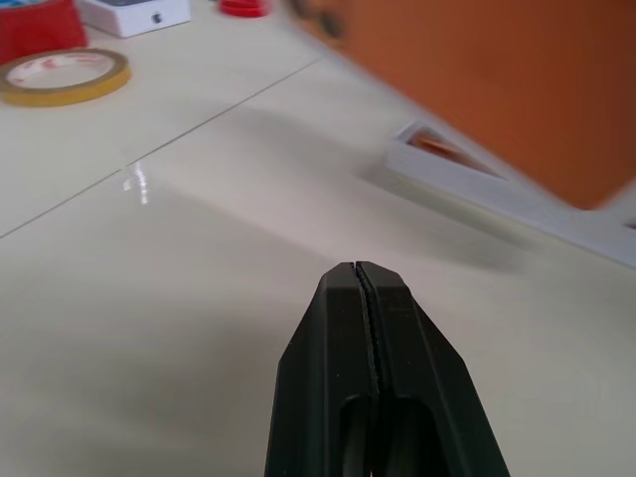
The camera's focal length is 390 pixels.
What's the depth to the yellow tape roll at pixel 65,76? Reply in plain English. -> The camera's distance to the yellow tape roll at pixel 65,76 comes out to 13.5 in.
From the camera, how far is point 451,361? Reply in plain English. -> Measured from the camera, point 451,361 is 2.6 in away.
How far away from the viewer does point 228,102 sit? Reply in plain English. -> Point 228,102 appears at a camera distance of 12.8 in.
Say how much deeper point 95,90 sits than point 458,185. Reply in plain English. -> Compared with point 458,185, point 95,90 is farther from the lens by 3.3 in.
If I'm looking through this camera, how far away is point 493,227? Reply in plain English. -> In this image, the depth of point 493,227 is roughly 8.8 in.
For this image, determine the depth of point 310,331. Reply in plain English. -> The camera is separated from point 310,331 by 2.7 in.
